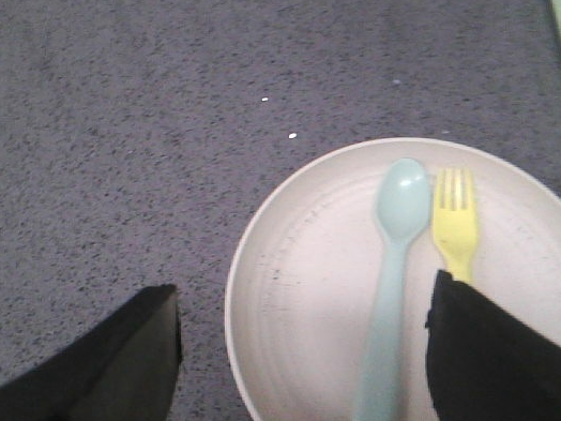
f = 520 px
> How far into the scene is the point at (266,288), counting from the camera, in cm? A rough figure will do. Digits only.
30
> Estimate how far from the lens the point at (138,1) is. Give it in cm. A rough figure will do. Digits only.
44
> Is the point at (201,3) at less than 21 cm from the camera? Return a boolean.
False
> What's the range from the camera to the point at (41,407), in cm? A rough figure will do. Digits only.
7
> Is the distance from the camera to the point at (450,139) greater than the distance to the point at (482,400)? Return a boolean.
True
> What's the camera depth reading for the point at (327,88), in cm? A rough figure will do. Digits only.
37
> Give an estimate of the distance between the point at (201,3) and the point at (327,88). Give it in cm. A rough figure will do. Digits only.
14
